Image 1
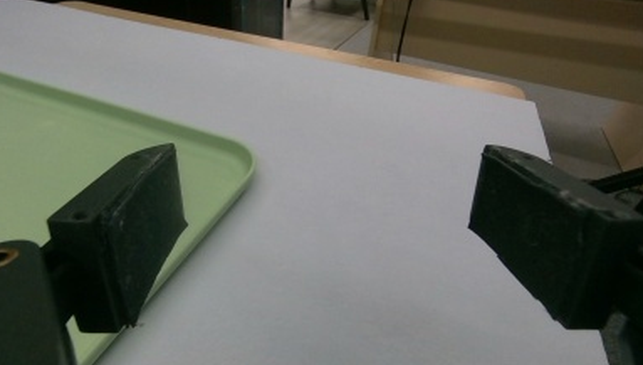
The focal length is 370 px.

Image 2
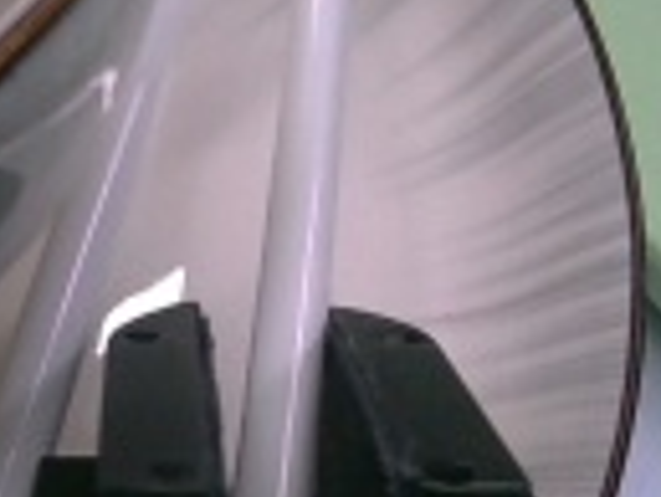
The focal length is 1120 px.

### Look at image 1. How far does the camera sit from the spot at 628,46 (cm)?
126.5 cm

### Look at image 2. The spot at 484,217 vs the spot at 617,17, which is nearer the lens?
The spot at 484,217

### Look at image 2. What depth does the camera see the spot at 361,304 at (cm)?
13.4 cm

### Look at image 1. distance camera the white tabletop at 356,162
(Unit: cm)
28.6 cm

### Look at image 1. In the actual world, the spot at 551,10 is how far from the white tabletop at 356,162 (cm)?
137.9 cm

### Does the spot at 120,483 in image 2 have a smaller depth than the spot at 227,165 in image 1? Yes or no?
Yes

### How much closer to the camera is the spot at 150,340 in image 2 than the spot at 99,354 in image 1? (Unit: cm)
5.2 cm

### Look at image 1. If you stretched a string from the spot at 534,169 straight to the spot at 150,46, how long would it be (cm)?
49.0 cm

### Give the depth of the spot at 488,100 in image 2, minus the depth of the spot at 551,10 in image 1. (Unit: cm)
-113.7 cm

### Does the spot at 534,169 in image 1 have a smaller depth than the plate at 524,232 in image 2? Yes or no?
Yes

